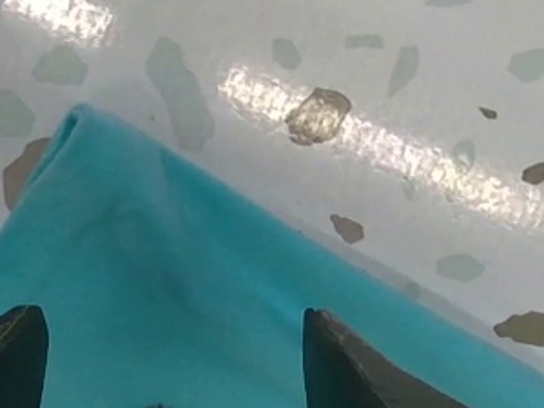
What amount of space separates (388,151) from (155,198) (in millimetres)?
68

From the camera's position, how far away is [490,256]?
21.4 cm

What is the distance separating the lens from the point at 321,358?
12.7cm

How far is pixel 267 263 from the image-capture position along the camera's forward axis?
20.3cm

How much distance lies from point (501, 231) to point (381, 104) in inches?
2.06

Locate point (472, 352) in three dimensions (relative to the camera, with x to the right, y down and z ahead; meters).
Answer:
(0.060, 0.045, 0.217)

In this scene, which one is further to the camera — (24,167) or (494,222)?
(494,222)

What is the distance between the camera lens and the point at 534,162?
21.1 cm

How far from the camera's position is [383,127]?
0.667 ft

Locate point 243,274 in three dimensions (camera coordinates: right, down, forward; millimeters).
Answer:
(-8, 20, 203)

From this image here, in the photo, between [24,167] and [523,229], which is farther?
[523,229]

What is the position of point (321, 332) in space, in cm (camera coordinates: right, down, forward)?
(0.9, 2.3, 12.9)

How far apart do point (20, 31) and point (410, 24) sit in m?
0.107

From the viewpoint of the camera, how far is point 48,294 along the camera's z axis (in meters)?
0.196

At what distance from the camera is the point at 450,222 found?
0.211 metres

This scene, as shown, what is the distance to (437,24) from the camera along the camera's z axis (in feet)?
0.660

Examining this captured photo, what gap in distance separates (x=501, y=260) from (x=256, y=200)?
0.075m

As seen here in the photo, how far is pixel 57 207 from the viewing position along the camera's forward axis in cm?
19.2

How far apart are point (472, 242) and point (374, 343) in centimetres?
4.1

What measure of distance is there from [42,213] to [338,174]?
8.4 cm
